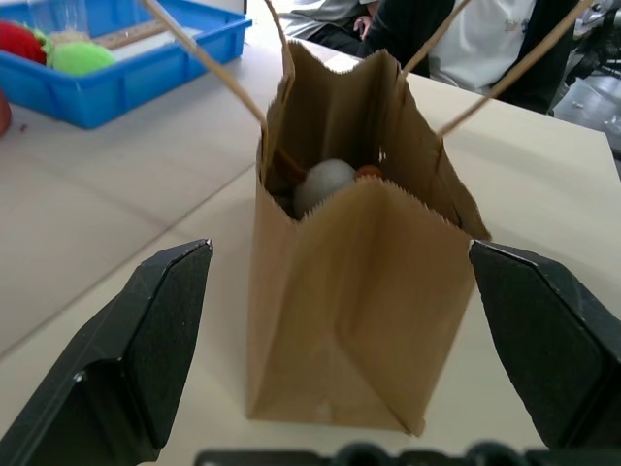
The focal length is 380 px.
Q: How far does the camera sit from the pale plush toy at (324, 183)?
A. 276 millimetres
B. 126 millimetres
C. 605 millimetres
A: A
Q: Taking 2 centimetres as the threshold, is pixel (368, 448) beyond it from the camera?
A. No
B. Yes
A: B
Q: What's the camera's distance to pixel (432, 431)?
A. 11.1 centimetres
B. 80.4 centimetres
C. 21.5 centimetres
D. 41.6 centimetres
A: C
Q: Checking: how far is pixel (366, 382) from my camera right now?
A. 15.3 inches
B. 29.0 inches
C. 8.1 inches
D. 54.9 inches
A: C
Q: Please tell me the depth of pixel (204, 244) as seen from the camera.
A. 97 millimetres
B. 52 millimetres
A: A
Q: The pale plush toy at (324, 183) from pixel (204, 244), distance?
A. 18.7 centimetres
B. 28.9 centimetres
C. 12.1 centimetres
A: A
